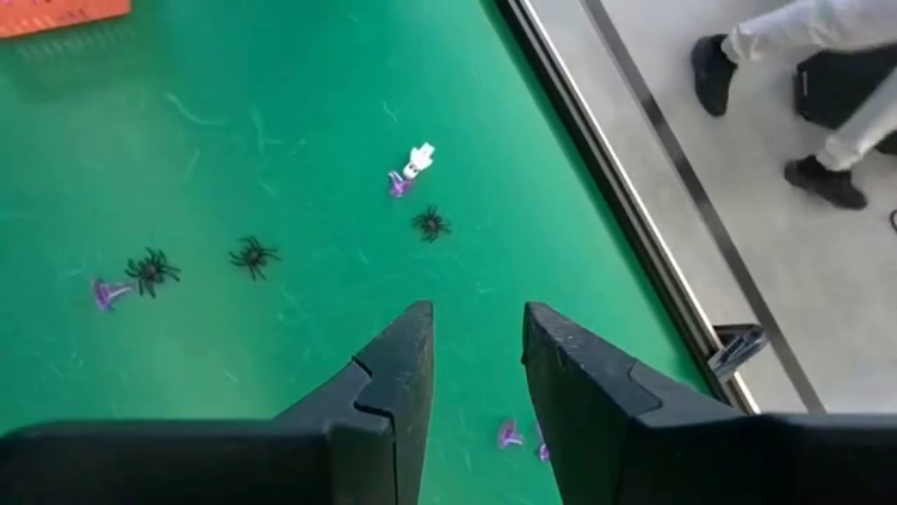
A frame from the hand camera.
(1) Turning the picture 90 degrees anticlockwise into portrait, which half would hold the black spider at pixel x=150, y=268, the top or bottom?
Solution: bottom
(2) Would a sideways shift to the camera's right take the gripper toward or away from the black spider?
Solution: away from
